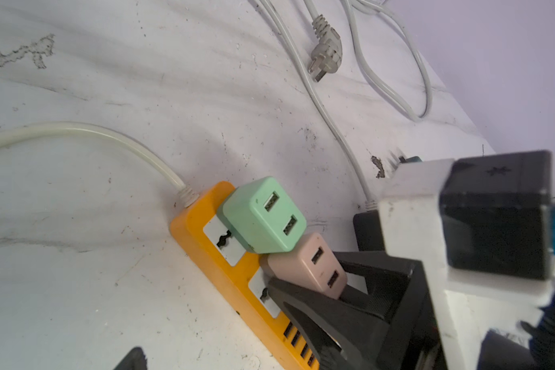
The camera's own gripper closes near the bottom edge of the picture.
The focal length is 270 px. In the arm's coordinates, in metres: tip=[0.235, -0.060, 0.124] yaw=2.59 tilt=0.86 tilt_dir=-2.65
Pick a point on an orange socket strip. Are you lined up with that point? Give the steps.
Orange socket strip: pixel (191, 223)
Going straight down, the gripper lands at: (154, 325)
Gap right in the image: about 0.013 m
Gap up in the image: about 0.062 m
Image right, in the arm's axes = (cos(yaw), sin(yaw)) = (cos(2.59), sin(2.59)) = (-0.852, 0.524)
Image up, in the arm's axes = (-sin(yaw), cos(yaw)) = (-0.524, -0.852)
Move = gap right * image right + gap up * image up = 0.013 * (-0.852, 0.524) + 0.062 * (-0.524, -0.852) = (-0.044, -0.046) m
Target = tip + move = (0.235, -0.060) + (-0.044, -0.046) = (0.191, -0.106) m
Length of the move = sqrt((-0.044)^2 + (-0.046)^2) = 0.064 m
Lined up (within 0.02 m)? 0.064 >= 0.02, so no
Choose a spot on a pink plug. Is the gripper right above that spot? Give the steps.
Pink plug: pixel (307, 266)
Going straight down, the gripper lands at: (154, 325)
Gap right in the image: about 0.070 m
Gap up in the image: about 0.035 m
Image right, in the arm's axes = (cos(yaw), sin(yaw)) = (cos(2.59), sin(2.59)) = (-0.852, 0.524)
Image up, in the arm's axes = (-sin(yaw), cos(yaw)) = (-0.524, -0.852)
Move = gap right * image right + gap up * image up = 0.070 * (-0.852, 0.524) + 0.035 * (-0.524, -0.852) = (-0.078, 0.007) m
Target = tip + move = (0.235, -0.060) + (-0.078, 0.007) = (0.157, -0.053) m
Length of the move = sqrt((-0.078)^2 + 0.007^2) = 0.078 m
Lined up (within 0.02 m)? 0.078 >= 0.02, so no
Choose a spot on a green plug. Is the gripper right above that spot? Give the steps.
Green plug: pixel (260, 215)
Going straight down, the gripper lands at: (154, 325)
Gap right in the image: about 0.036 m
Gap up in the image: about 0.060 m
Image right, in the arm's axes = (cos(yaw), sin(yaw)) = (cos(2.59), sin(2.59)) = (-0.852, 0.524)
Image up, in the arm's axes = (-sin(yaw), cos(yaw)) = (-0.524, -0.852)
Move = gap right * image right + gap up * image up = 0.036 * (-0.852, 0.524) + 0.060 * (-0.524, -0.852) = (-0.062, -0.032) m
Target = tip + move = (0.235, -0.060) + (-0.062, -0.032) = (0.173, -0.092) m
Length of the move = sqrt((-0.062)^2 + (-0.032)^2) = 0.070 m
Lined up (within 0.02 m)? 0.070 >= 0.02, so no
